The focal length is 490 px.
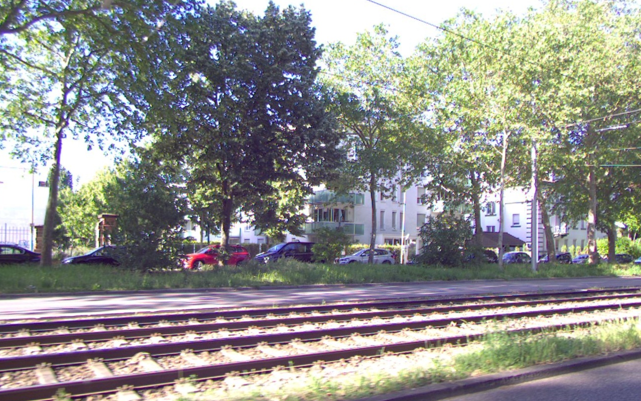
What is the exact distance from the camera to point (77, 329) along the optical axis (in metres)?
7.38

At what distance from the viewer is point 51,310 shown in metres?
9.72

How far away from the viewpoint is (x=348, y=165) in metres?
31.1

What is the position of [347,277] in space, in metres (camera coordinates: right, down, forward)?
(1.21, 3.43, 22.71)

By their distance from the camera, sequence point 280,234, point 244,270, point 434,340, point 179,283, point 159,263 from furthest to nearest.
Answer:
1. point 280,234
2. point 244,270
3. point 159,263
4. point 179,283
5. point 434,340

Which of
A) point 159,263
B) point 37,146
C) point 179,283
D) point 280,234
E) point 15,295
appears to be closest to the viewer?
point 15,295

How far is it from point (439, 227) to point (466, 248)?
2.31 meters

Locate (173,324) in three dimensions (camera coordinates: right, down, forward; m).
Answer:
(-2.64, 2.12, 8.42)

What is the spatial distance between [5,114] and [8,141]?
1883 mm

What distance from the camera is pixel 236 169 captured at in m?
26.5

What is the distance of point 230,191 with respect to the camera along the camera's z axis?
26528 millimetres

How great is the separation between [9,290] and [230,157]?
12.4 m

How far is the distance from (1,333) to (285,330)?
489 cm

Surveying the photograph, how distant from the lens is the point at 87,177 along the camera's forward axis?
2762 inches

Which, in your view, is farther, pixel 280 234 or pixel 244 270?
pixel 280 234

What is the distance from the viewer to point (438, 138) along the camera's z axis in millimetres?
32394

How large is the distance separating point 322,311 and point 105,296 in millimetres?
6997

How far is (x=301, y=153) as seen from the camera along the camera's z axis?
25722mm

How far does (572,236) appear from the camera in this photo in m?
76.9

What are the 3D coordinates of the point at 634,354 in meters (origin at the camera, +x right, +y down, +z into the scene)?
(4.33, 2.07, 7.16)

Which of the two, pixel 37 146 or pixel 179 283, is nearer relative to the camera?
pixel 179 283

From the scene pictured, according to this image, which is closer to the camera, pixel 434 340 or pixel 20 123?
pixel 434 340

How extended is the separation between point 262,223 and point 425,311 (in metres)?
32.0
